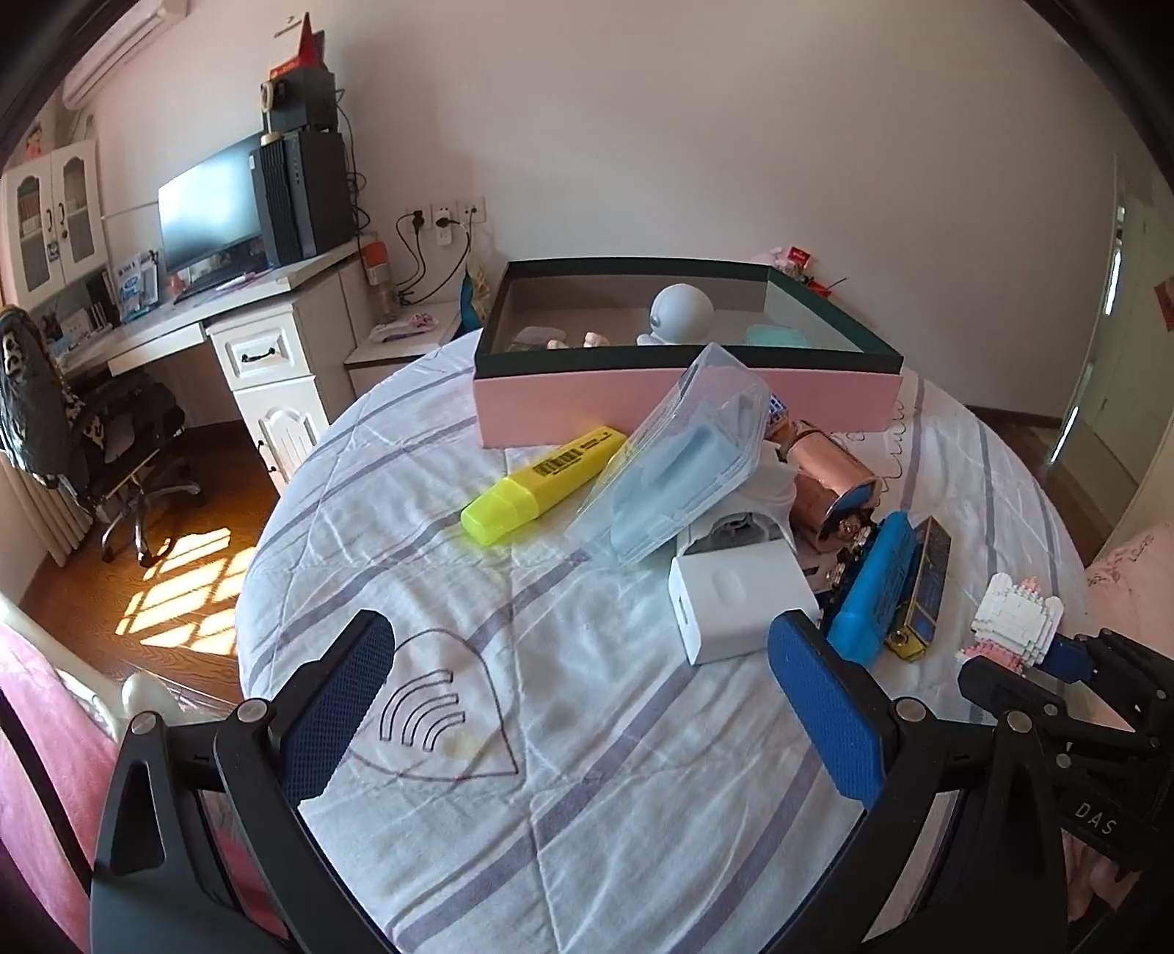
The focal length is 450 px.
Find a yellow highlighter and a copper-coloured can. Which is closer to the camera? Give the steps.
Yellow highlighter: pixel (544, 485), depth ~ 21.5 cm
Copper-coloured can: pixel (830, 478), depth ~ 18.3 cm
Comparison: 18.3 < 21.5
Answer: copper-coloured can
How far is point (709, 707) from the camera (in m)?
0.139
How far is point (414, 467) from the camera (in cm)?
24.5
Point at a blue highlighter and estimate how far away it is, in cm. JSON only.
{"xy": [877, 588], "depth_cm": 14.7}
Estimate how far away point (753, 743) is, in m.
0.126
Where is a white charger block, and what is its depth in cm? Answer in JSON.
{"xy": [742, 595], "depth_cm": 15.3}
